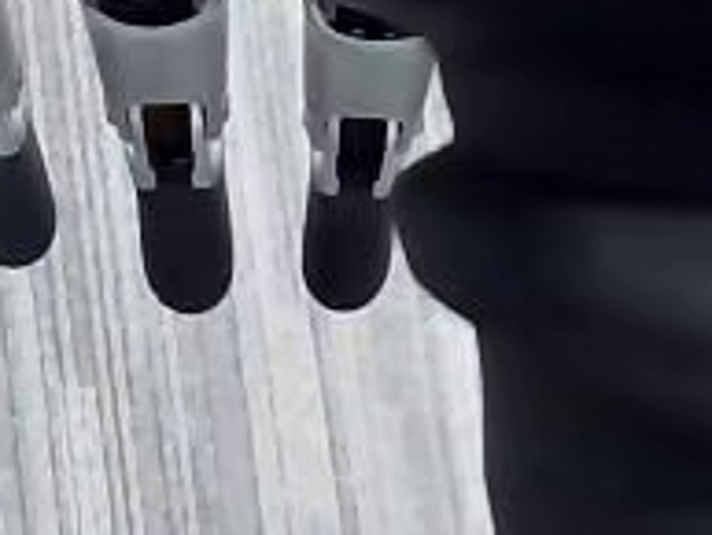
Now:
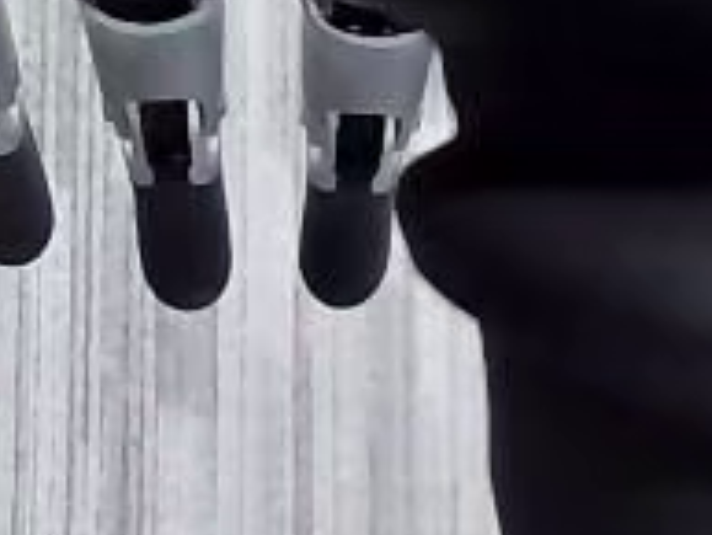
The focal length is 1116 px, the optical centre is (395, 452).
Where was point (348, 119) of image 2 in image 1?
on the gripper
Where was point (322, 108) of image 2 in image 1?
on the gripper
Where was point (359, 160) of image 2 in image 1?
on the gripper
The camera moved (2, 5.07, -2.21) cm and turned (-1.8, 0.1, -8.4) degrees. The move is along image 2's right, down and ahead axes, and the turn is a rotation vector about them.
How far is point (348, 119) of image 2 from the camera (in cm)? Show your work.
In image 1: it moves with the camera, so can't triangulate
Depth ≈ 14.2 cm
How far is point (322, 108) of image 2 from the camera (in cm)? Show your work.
In image 1: it moves with the camera, so can't triangulate
Depth ≈ 14.2 cm
